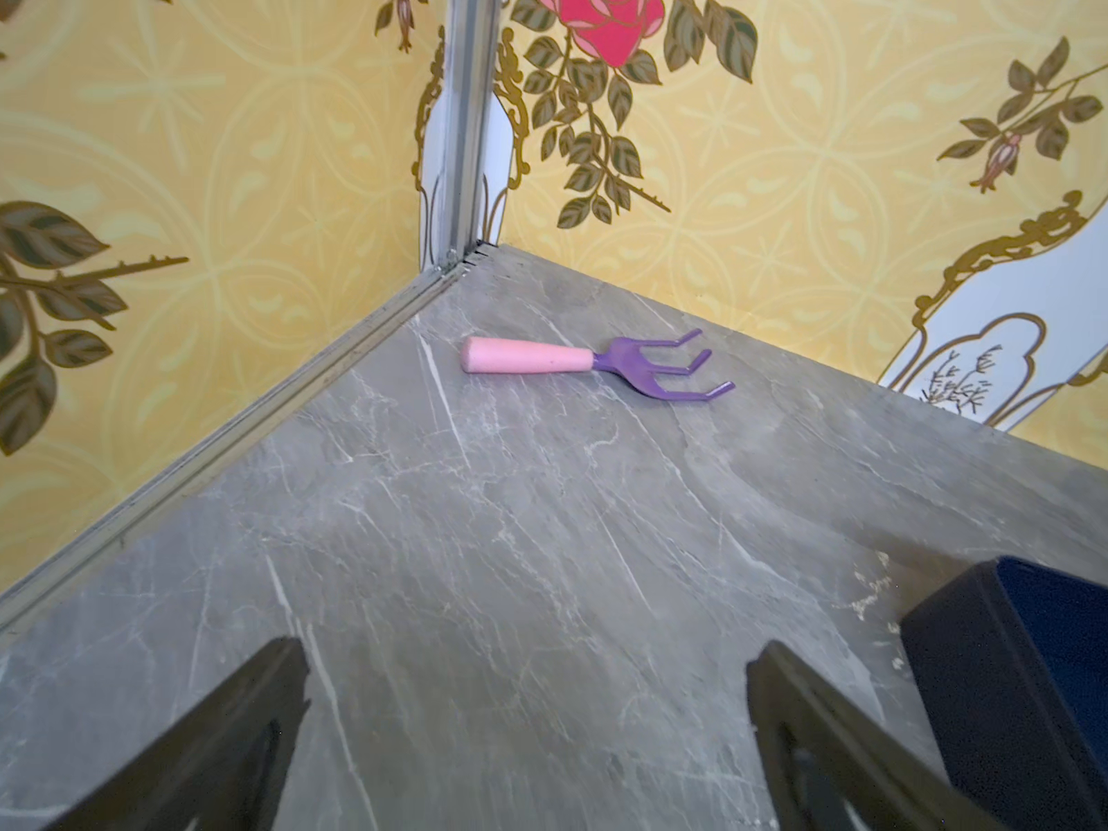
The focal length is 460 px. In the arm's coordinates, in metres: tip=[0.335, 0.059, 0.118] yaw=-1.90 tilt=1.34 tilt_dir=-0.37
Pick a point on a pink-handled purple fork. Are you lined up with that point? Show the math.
Pink-handled purple fork: pixel (488, 353)
Spot straight below the gripper: (464, 810)
Gap right in the image ≈ -0.005 m (measured in the arm's xy plane; from this camera angle, the point appears right of the landing spot)
Gap up in the image ≈ 0.246 m
Image right, in the arm's axes = (cos(yaw), sin(yaw)) = (cos(-1.90), sin(-1.90)) = (-0.323, -0.946)
Image up, in the arm's axes = (-sin(yaw), cos(yaw)) = (0.946, -0.323)
Move = gap right * image right + gap up * image up = -0.005 * (-0.323, -0.946) + 0.246 * (0.946, -0.323) = (0.234, -0.075) m
Target = tip + move = (0.335, 0.059) + (0.234, -0.075) = (0.569, -0.016) m
Length of the move = sqrt(0.234^2 + (-0.075)^2) = 0.246 m
Lined up (within 0.02 m)? 0.246 >= 0.02, so no
